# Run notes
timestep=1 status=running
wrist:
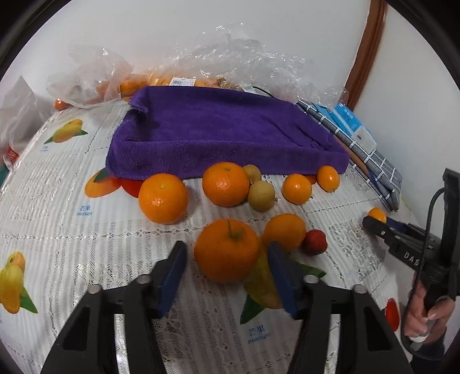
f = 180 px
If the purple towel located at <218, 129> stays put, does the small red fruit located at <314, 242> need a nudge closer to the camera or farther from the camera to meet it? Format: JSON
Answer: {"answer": "farther"}
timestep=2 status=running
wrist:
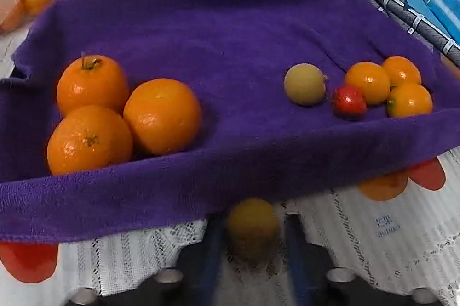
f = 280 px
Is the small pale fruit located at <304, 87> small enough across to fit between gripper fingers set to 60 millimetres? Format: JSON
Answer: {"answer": true}
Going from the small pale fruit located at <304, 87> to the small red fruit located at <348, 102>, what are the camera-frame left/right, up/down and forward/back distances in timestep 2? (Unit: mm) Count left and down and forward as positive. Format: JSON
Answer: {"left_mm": -28, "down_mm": 8, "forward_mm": 0}
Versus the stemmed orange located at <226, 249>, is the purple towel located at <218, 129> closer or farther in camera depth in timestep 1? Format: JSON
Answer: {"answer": "farther"}
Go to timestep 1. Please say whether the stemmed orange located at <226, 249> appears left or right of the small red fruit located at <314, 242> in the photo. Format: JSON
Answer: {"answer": "left"}
